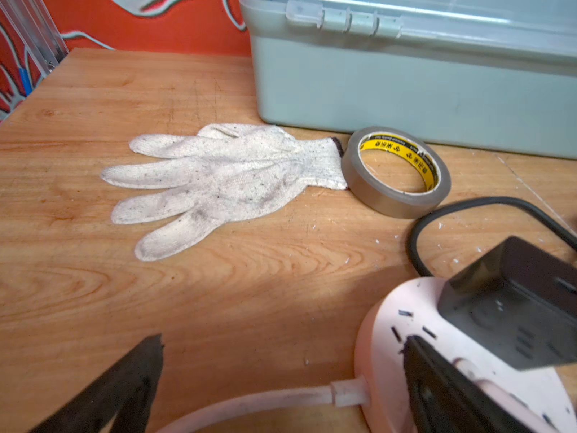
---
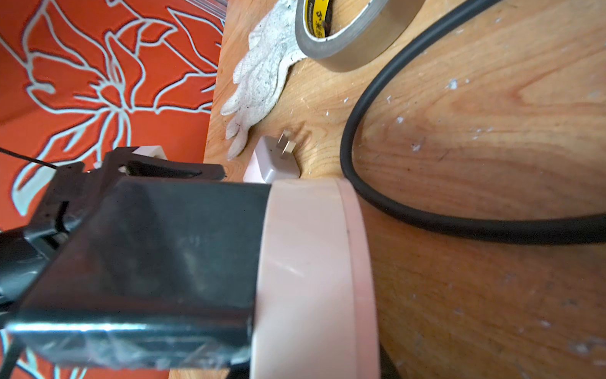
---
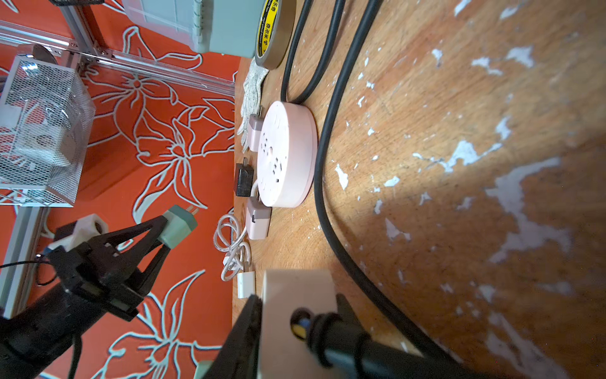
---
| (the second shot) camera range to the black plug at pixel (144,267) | 7.7 cm. |
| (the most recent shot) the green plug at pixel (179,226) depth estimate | 29.3 cm. |
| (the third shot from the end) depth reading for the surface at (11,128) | 23.0 cm. |
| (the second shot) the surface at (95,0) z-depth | 45.7 cm. |
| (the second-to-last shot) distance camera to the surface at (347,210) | 8.6 cm. |
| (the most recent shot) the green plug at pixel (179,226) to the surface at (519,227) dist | 32.7 cm. |
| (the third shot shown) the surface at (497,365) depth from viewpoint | 7.2 cm. |
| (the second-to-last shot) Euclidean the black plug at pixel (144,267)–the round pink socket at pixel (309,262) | 4.9 cm. |
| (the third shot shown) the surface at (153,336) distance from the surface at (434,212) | 65.1 cm. |
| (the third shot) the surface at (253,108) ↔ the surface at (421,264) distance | 37.9 cm. |
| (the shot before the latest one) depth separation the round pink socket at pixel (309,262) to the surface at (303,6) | 10.9 cm. |
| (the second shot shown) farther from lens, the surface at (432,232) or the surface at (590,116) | The surface at (432,232). |
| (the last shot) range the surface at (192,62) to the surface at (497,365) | 84.3 cm. |
